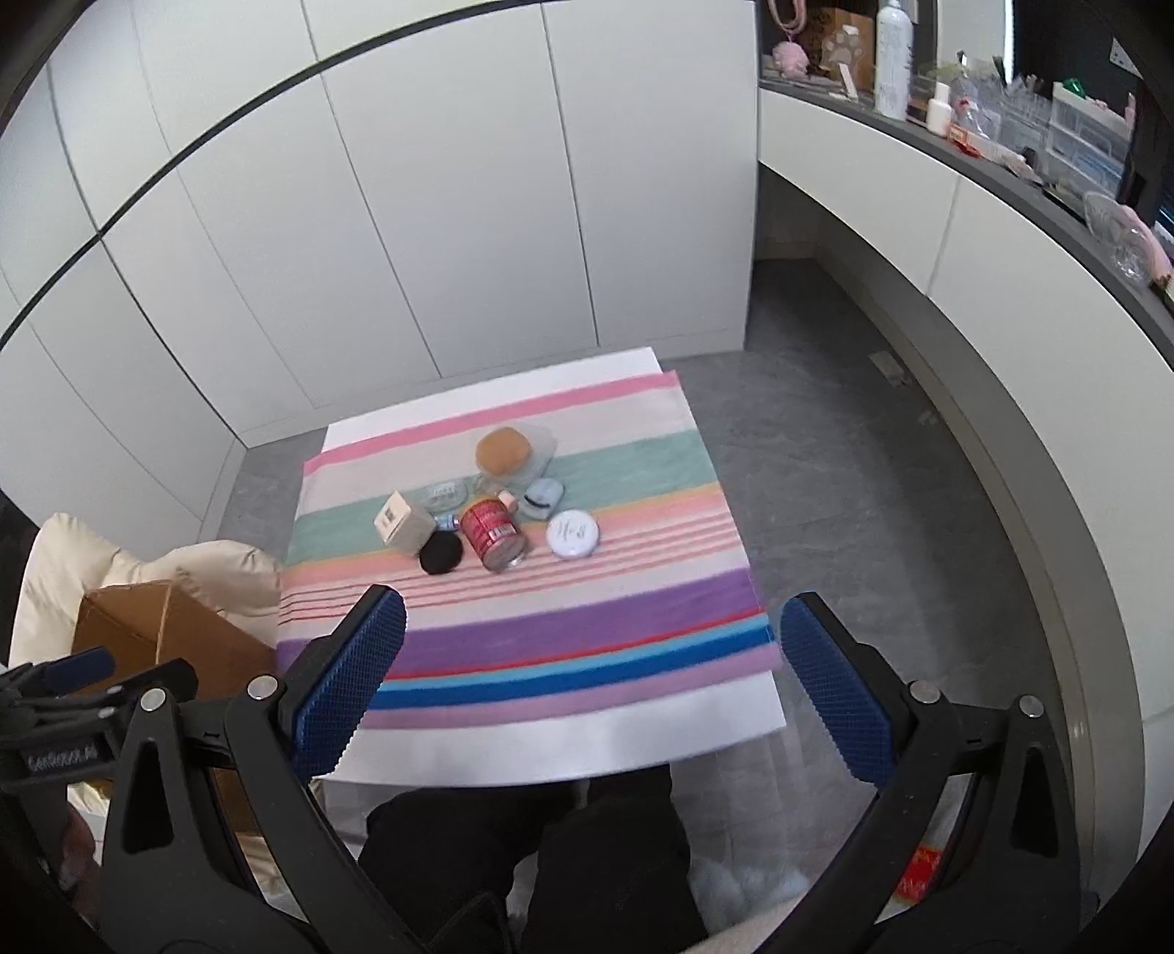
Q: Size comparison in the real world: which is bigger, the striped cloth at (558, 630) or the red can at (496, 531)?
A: the striped cloth
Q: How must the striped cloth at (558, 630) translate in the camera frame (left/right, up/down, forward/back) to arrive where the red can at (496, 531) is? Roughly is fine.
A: left: 2 in, up: 4 in, forward: 1 in
